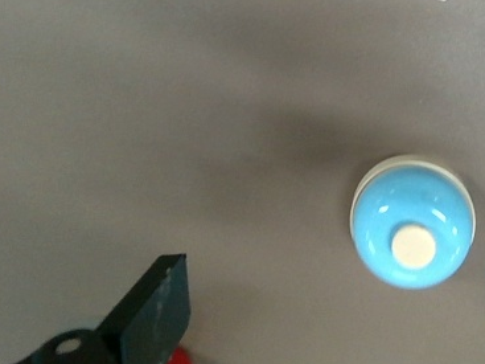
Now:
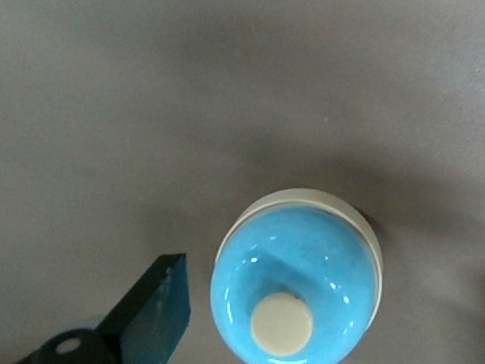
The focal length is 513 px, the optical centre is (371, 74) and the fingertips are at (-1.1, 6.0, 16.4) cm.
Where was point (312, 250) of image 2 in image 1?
[425, 194]
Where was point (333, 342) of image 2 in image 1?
[450, 257]
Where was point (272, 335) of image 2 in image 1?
[409, 255]
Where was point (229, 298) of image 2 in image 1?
[370, 237]
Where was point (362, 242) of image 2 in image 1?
[457, 186]
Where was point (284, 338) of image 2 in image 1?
[417, 255]
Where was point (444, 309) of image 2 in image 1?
out of view
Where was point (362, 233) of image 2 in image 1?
[456, 180]
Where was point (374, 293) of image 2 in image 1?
[471, 223]
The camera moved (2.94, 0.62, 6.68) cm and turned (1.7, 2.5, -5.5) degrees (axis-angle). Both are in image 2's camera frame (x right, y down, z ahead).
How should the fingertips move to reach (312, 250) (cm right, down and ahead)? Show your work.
In image 1: (425, 194)
Lens distortion: small
Corrected for the turn = (425, 194) rotated by (-1.7, -2.5, 5.5) degrees = (390, 213)
Parallax in x = 390 - 312 = 78 px
Pixels from centre = 390 - 371 = 19 px
Depth = (focal length * move right - pixels from centre * move ahead) / parallax = (513 * 2.94 - 19 * 6.68) / 78 = (1508.22 - 126.92) / 78 = 1381.3 / 78 = 17.7 cm
Right of the camera = (x - centre x) * depth / focal length = (312 - 371) * 17.7 / 513 = -2.0 cm
Down from the camera = (y - centre y) * depth / focal length = (250 - 74) * 17.7 / 513 = 6.1 cm
From the fingertips = (right, down, depth) - fingertips = (-2.0, 6.1, 17.7) - (-1.1, 6.0, 16.4) = (-0.9, 0.1, 1.3) cm
Would the fingertips close on that exact spot? maybe
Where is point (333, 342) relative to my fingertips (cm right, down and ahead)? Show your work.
In image 1: (450, 257)
Lens distortion: small
Corrected for the turn = (450, 257) rotated by (-1.7, -2.5, 5.5) degrees = (409, 279)
Parallax in x = 409 - 333 = 76 px
Pixels from centre = 409 - 371 = 38 px
Depth = (focal length * move right - pixels from centre * move ahead) / parallax = (513 * 2.94 - 38 * 6.68) / 76 = (1508.22 - 253.84) / 76 = 1254.38 / 76 = 16.5 cm
Right of the camera = (x - centre x) * depth / focal length = (333 - 371) * 16.5 / 513 = -1.2 cm
Down from the camera = (y - centre y) * depth / focal length = (342 - 74) * 16.5 / 513 = 8.6 cm
From the fingertips = (right, down, depth) - fingertips = (-1.2, 8.6, 16.5) - (-1.1, 6.0, 16.4) = (-0.1, 2.6, 0.1) cm
Would the fingertips close on that exact spot? no
